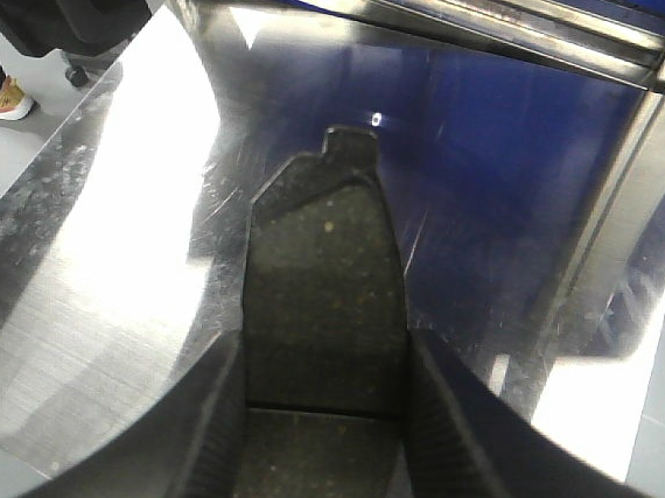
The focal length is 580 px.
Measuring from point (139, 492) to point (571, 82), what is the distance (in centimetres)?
59.8

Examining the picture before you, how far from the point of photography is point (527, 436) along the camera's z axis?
0.079 m

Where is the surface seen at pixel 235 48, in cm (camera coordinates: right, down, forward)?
(-10.9, -22.6, 64.2)

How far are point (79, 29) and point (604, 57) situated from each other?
37.62 inches

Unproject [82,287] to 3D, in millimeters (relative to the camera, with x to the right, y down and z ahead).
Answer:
(-224, 34, 519)

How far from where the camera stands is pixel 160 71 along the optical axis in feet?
2.099

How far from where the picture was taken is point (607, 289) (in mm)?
466

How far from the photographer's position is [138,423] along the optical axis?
0.081 meters

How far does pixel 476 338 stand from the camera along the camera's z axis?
460mm

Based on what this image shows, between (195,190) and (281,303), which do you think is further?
(195,190)

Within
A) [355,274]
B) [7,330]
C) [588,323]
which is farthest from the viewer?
[7,330]

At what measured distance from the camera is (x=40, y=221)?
560mm

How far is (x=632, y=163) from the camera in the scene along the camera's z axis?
518 mm

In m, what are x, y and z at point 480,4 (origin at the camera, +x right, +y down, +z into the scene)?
(0.156, -0.260, 0.609)

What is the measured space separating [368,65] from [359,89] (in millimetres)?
33

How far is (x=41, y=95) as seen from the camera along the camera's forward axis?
181.5 centimetres

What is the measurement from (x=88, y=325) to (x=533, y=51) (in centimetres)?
50.0

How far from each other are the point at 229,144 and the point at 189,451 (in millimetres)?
530

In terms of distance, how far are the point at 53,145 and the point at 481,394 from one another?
607 millimetres

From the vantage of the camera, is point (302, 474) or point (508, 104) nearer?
point (302, 474)

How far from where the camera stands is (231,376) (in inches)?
4.18

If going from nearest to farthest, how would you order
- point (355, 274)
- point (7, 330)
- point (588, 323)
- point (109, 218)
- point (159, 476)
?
point (159, 476), point (355, 274), point (588, 323), point (7, 330), point (109, 218)

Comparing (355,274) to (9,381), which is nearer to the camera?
(355,274)
